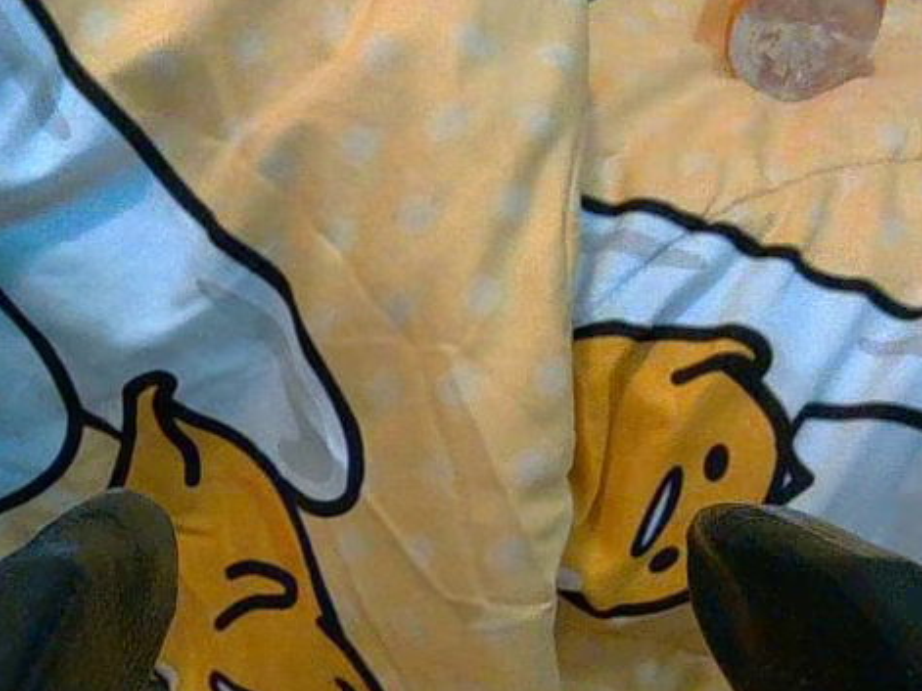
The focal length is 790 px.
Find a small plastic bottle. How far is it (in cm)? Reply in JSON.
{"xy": [793, 42], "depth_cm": 31.0}
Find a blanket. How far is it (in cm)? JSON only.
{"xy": [437, 294], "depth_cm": 22.2}
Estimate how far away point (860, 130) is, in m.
0.29
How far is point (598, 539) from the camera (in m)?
0.28
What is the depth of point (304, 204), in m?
0.24
